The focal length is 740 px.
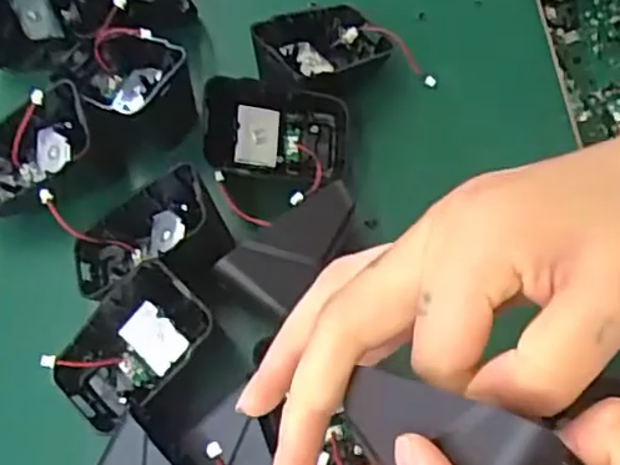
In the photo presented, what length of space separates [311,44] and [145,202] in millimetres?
121

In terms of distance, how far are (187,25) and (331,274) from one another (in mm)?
234

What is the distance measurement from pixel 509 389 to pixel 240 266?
148 millimetres

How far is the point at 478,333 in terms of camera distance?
20.0 cm

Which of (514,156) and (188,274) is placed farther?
(514,156)

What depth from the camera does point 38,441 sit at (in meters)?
0.35

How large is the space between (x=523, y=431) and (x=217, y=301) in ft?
0.66

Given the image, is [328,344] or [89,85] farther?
[89,85]

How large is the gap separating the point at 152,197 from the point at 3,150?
0.268 ft

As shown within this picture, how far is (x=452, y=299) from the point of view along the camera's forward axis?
19.9 centimetres

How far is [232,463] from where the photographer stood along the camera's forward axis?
0.919 ft

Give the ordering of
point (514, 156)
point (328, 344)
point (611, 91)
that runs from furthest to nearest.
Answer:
point (611, 91) → point (514, 156) → point (328, 344)

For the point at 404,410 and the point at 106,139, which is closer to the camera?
the point at 404,410

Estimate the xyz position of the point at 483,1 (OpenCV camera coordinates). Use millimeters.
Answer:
(96, -127, 414)

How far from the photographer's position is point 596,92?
70.2 centimetres

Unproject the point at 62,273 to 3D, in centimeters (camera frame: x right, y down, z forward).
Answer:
(-11.8, 2.0, 36.8)

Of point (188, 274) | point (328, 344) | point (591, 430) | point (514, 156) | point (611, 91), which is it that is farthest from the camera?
point (611, 91)

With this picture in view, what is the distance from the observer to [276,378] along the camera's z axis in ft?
0.77

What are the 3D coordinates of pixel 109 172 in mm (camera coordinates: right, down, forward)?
(-100, -29, 386)

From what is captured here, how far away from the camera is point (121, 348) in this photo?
328 mm

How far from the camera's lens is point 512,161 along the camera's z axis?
43.0 centimetres

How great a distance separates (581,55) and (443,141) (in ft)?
1.21

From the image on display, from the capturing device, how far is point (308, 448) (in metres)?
0.21
